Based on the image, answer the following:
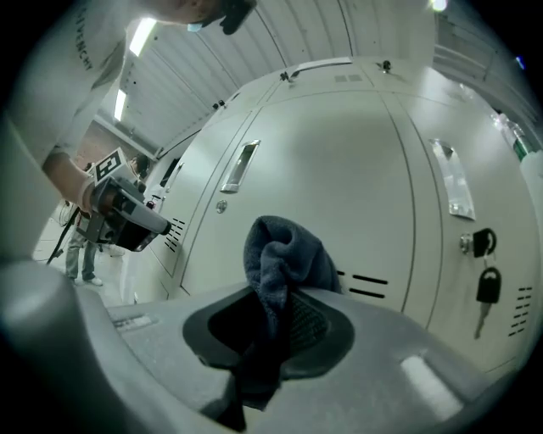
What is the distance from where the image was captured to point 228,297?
7.2 cm

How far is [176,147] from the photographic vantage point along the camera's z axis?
8.483ft

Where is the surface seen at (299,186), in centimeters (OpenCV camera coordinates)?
(3.0, -3.3, 13.9)

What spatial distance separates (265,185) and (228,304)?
0.443 feet

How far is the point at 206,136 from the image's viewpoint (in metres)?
0.35

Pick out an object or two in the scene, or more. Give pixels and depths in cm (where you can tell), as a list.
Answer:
- key (486, 292)
- cloth (283, 254): 8.7 cm

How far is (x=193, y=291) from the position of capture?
15.1 centimetres

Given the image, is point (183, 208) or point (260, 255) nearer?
point (260, 255)

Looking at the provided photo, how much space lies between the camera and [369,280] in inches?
3.20

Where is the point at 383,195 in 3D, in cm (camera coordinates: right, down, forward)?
(10.4, -2.0, 9.8)

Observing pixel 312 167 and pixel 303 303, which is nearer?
pixel 303 303

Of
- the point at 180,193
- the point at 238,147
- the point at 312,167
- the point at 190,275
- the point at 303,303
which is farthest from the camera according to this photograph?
the point at 180,193

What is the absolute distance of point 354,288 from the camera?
0.277 feet

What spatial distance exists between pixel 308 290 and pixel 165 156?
455.9 cm

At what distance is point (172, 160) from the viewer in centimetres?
305.2

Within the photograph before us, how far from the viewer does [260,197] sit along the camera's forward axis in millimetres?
157

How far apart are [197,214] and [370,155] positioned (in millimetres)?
264

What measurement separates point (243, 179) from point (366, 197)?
6.24 inches
